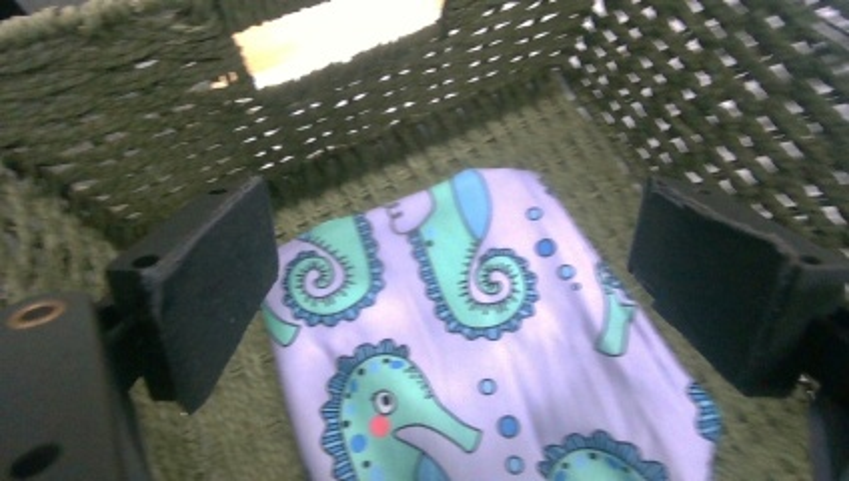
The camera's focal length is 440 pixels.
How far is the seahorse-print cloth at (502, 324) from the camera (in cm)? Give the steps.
Real size ≈ 15.7 cm
Edges: (267, 324), (651, 324)
Size in the image = 651 - 267 = 384 px
Depth = focal length * real size / size in the image = 440 * 15.7 / 384 = 18.0 cm
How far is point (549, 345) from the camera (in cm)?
17.5
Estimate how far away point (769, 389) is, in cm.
6.9
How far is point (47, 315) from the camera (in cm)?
6.2
